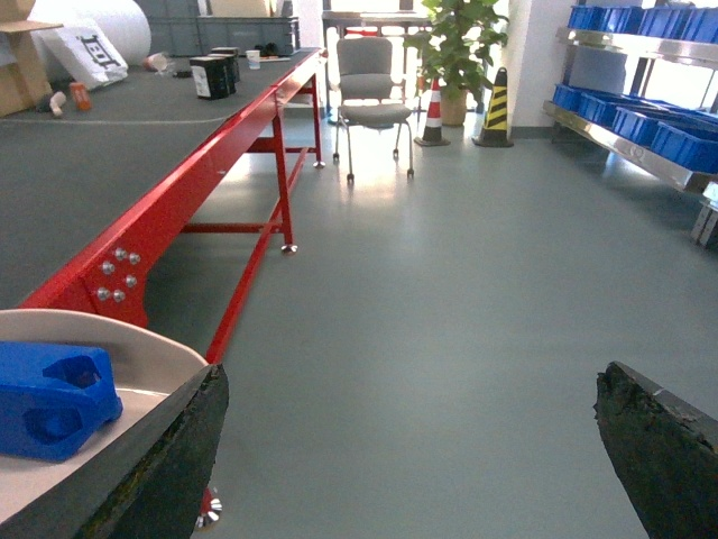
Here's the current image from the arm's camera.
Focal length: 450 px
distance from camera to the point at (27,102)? approx. 144.7 centimetres
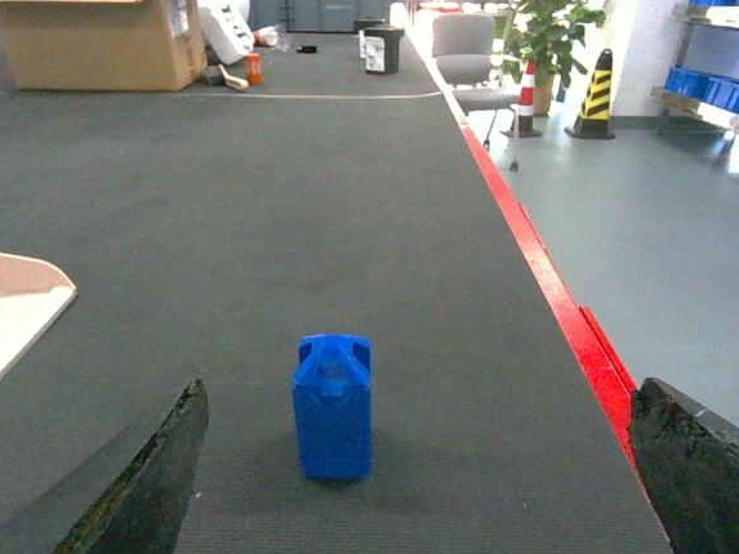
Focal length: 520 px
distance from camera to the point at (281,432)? approx. 37.0 centimetres
